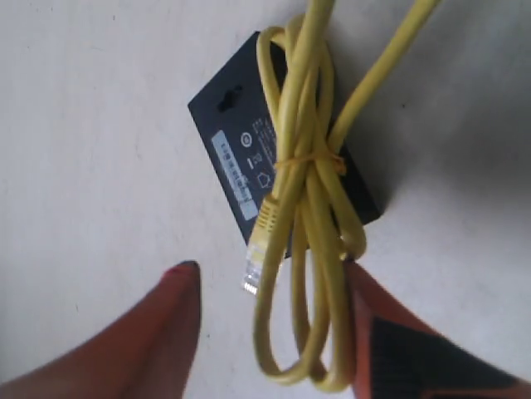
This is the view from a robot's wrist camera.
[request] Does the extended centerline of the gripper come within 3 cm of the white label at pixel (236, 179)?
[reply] Yes.
